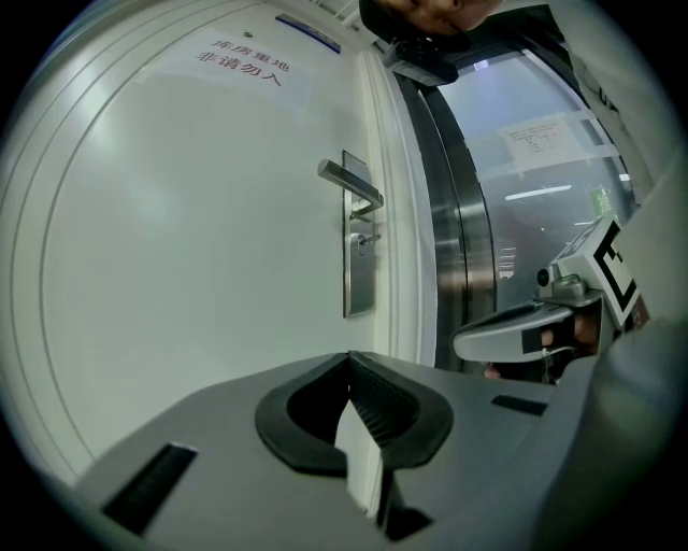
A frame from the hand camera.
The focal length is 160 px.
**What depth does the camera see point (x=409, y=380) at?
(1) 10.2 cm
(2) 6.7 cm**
2

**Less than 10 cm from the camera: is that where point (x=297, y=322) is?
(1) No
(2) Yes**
1

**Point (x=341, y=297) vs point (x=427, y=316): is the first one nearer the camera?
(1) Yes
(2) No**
1

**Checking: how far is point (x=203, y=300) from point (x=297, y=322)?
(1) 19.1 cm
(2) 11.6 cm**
2

